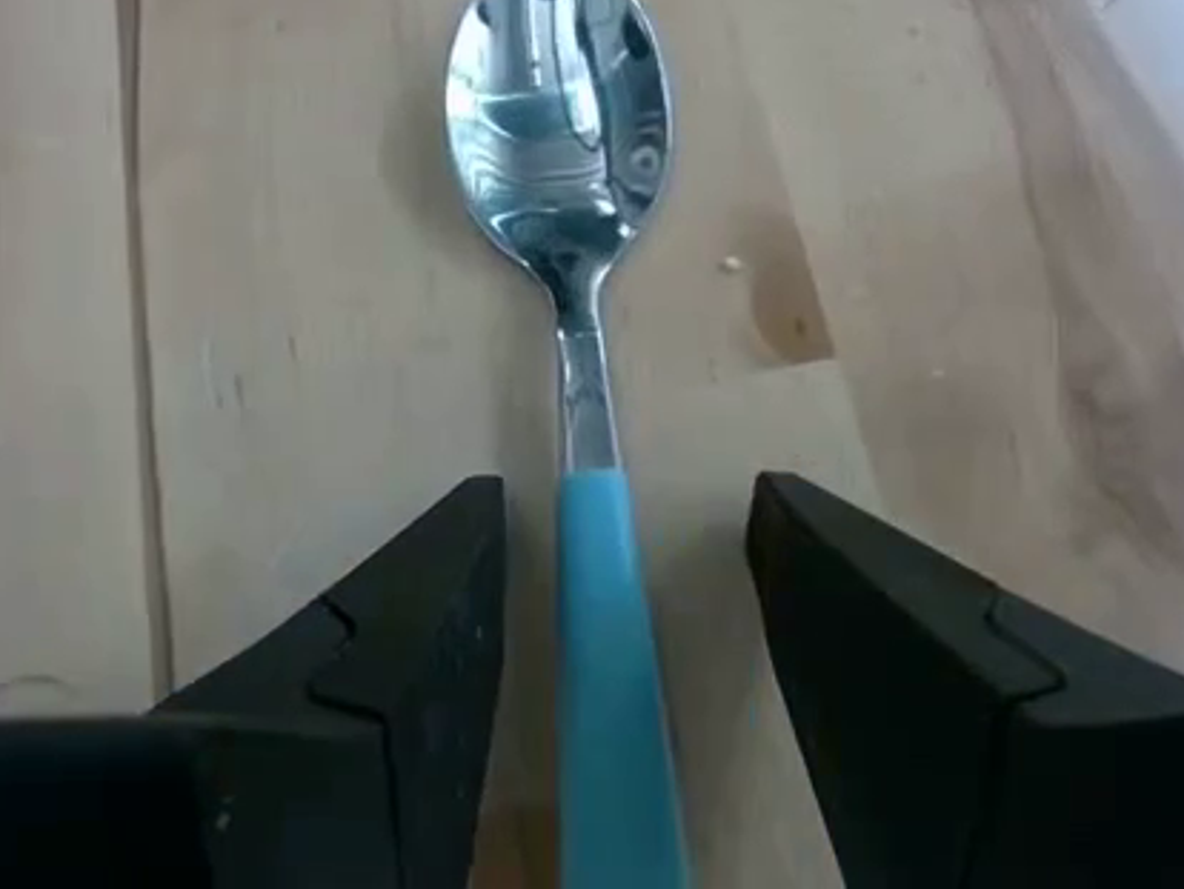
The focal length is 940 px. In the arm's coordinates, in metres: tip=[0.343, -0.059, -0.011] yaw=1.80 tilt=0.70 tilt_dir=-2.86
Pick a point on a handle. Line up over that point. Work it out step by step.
Handle: pixel (596, 661)
Spot straight below the gripper: (654, 531)
Gap right in the picture ≈ -0.007 m
Gap up in the picture ≈ -0.015 m
Picture right, in the arm's axes = (cos(yaw), sin(yaw)) = (cos(1.80), sin(1.80)) = (-0.227, 0.974)
Picture up, in the arm's axes = (-sin(yaw), cos(yaw)) = (-0.974, -0.227)
Move = gap right × picture right + gap up × picture up = -0.007 × (-0.227, 0.974) + (-0.015) × (-0.974, -0.227) = (0.016, -0.003) m
New position = tip + move = (0.343, -0.059) + (0.016, -0.003) = (0.359, -0.062) m
Length of the move = √(0.016² + (-0.003)²) = 0.016 m
Lined up before the move (within 0.02 m)? 0.016 < 0.02, so yes
